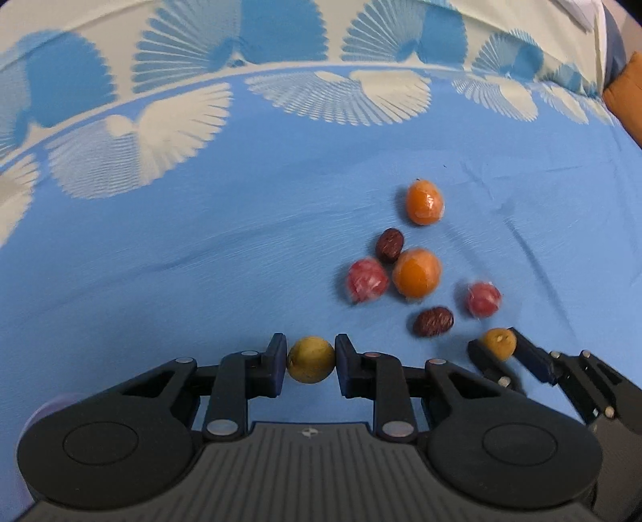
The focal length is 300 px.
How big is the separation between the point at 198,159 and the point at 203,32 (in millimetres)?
190

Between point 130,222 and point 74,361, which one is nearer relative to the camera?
point 74,361

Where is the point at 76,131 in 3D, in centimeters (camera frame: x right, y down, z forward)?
(-32.4, -18.6, 28.1)

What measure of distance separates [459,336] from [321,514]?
20.9 cm

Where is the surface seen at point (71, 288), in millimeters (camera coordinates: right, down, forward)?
(-230, 20, 215)

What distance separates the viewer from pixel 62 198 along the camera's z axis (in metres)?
0.26

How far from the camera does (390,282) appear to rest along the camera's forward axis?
0.23 metres

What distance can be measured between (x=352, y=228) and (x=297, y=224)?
0.154 ft

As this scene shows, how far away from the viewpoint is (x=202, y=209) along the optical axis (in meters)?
0.26

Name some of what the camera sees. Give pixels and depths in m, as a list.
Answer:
- yellow fruit (311, 359): 0.130 m

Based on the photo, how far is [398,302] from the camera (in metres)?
0.23

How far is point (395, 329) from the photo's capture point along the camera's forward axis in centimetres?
21.5

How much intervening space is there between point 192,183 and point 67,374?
218mm

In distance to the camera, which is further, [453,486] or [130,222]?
[130,222]

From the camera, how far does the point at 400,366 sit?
0.09 meters

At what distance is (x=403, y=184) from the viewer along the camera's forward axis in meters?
0.28

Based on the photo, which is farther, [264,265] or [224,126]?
[224,126]

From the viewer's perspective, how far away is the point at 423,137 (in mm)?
318
